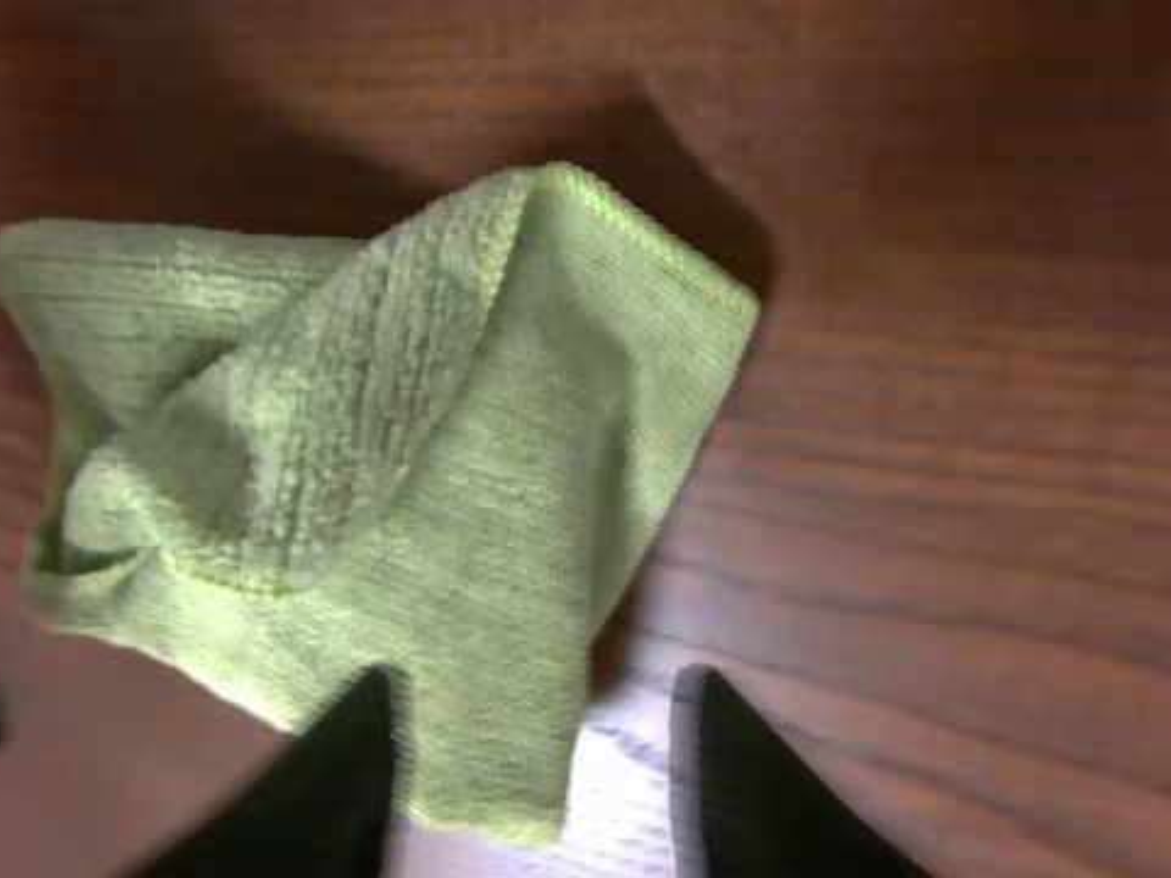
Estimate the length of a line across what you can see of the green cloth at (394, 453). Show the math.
Physical size ≈ 14.7 cm
Endpoints: (6, 306), (645, 549)
Size in pixels = sqrt((645 - 6)^2 + (549 - 306)^2) = 684 px
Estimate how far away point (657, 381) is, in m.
0.16
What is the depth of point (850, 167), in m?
0.15
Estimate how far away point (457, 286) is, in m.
0.14
